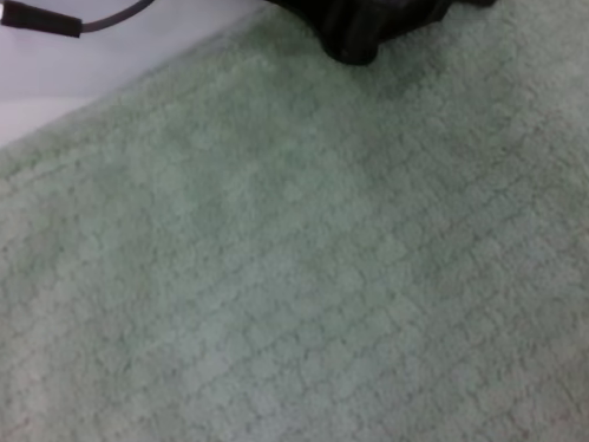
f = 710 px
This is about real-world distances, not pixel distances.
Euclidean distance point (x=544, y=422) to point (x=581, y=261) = 5.0 cm.
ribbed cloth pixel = (x=311, y=272)
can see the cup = Nope.
